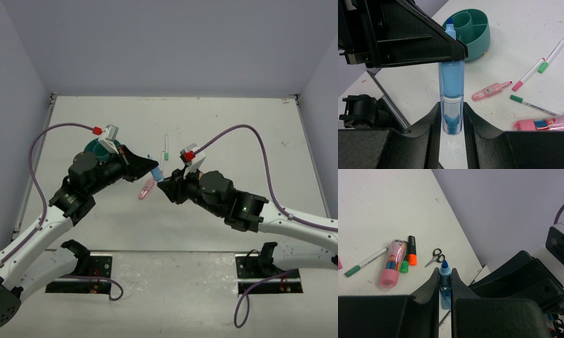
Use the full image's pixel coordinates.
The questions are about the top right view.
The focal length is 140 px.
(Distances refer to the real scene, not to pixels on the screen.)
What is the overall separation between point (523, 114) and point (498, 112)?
0.059 meters

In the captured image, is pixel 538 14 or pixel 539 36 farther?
pixel 538 14

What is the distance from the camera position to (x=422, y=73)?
0.513m

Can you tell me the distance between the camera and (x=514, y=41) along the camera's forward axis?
43.8 cm

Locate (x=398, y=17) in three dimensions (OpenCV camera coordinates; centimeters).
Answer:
(-4.9, -6.1, 12.2)

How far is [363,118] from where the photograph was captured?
0.342 metres

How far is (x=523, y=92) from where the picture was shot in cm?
36.4

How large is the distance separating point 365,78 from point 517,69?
60.4 centimetres

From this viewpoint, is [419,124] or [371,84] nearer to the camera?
[419,124]

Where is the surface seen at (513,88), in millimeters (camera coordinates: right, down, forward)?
(160, 4, 370)

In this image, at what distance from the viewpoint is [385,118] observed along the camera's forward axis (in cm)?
43.3

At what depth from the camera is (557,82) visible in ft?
1.136

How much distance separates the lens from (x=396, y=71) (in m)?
0.564

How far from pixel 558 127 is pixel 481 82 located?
21.0cm

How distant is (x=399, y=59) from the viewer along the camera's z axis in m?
0.134

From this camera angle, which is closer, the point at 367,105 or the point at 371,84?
the point at 367,105

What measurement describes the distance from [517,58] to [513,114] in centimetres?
17.0
